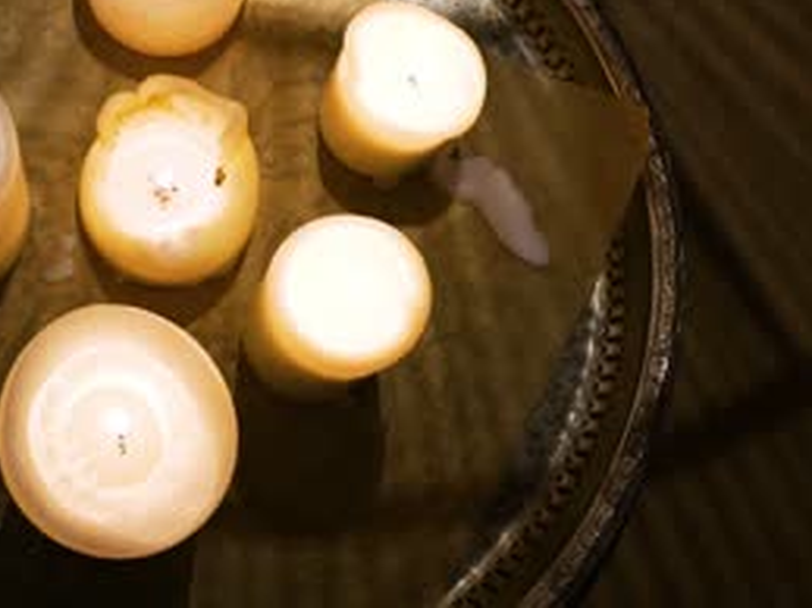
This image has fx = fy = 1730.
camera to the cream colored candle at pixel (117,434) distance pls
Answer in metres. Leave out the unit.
0.519
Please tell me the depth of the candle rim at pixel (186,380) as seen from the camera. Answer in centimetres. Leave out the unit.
52.0
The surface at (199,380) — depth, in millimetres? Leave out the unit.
516
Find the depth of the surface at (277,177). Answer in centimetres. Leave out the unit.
57.3
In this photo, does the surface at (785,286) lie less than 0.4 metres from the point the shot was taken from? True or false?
False.
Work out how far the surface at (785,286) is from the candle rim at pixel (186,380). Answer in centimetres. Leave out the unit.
23.6
